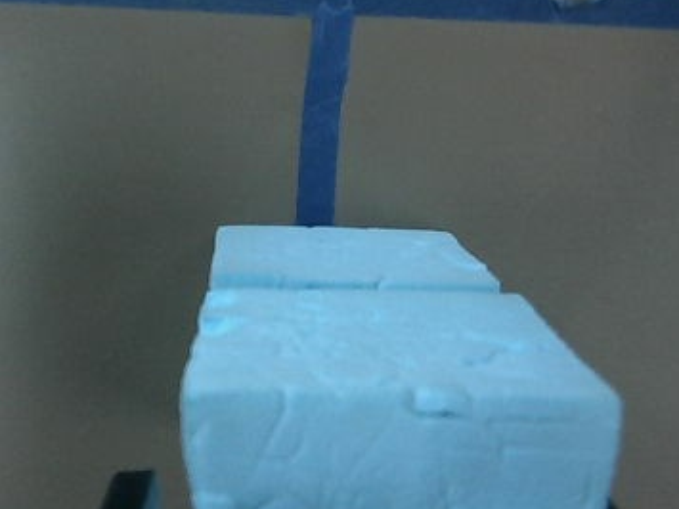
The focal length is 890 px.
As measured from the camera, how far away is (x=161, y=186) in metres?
0.23

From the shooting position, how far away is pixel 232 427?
12.4cm

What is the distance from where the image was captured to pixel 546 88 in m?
0.23

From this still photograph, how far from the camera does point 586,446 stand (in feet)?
0.42

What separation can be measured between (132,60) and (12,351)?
8.5cm

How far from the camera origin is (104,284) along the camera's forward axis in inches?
9.21

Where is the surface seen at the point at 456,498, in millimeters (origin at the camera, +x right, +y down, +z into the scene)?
(16, 34, 128)

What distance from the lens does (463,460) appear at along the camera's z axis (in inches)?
5.01

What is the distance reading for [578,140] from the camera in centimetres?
23.5

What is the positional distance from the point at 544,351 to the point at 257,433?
1.91 inches

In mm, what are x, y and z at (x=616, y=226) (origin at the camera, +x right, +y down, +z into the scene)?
(73, -8, 241)

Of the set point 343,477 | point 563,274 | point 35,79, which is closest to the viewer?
point 343,477

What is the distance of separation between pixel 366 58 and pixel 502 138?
4.1 cm

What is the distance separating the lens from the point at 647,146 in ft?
0.78

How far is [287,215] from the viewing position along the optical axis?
9.20 inches

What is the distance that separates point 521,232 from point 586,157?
26 millimetres

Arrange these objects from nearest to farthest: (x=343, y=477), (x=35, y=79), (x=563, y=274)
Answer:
(x=343, y=477) < (x=35, y=79) < (x=563, y=274)

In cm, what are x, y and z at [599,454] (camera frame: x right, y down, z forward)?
(3.6, 2.8, 12.9)

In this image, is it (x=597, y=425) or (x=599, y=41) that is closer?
(x=597, y=425)

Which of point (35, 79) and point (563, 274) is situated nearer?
point (35, 79)

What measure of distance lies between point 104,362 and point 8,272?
0.04m

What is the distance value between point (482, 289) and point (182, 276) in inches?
3.13

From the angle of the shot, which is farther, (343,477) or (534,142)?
(534,142)
